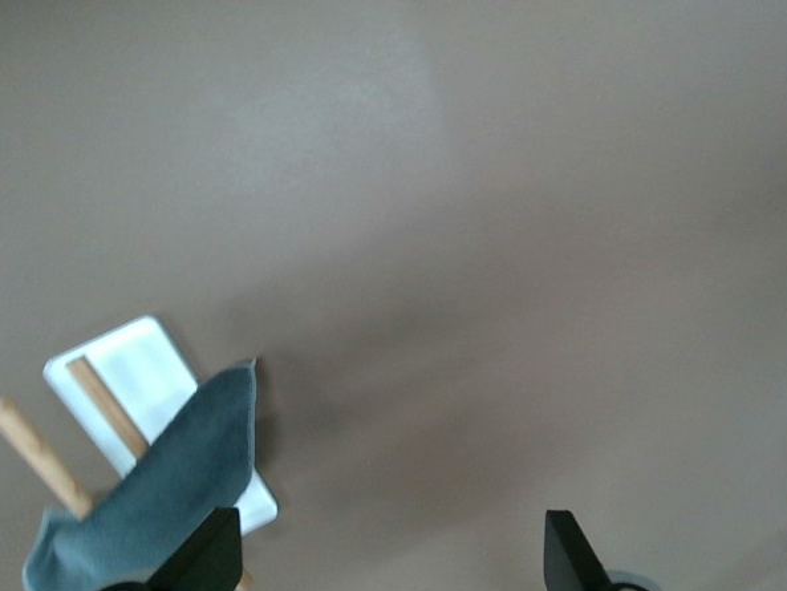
Along the approach direction, how far is the towel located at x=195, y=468 past the fingertips? A rough figure will do. 241 mm
Left of the end effector or right of it, where's the towel? left
